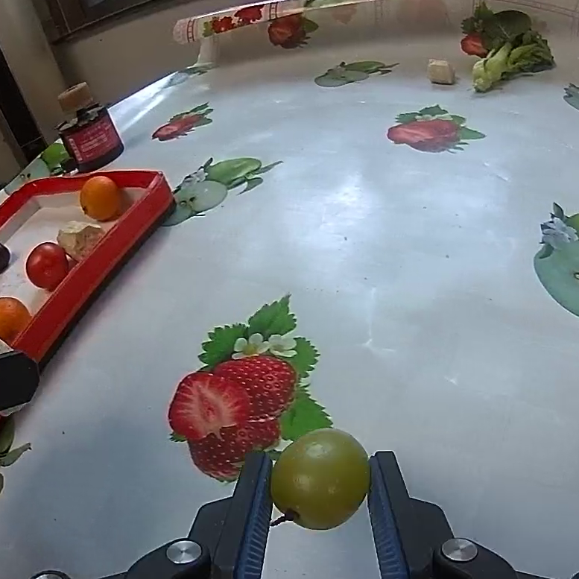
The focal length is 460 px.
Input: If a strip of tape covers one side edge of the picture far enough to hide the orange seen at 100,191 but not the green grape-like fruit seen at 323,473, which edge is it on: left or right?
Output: Left.
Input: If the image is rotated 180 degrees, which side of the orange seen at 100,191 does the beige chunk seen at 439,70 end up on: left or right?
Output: Left.
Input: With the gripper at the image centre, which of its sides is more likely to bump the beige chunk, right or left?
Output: Right.
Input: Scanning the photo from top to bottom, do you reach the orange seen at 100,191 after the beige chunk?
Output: Yes.
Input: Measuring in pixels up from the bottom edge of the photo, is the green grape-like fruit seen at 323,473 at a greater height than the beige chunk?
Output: No.
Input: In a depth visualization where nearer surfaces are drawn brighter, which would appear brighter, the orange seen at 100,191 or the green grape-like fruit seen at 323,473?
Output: The green grape-like fruit.
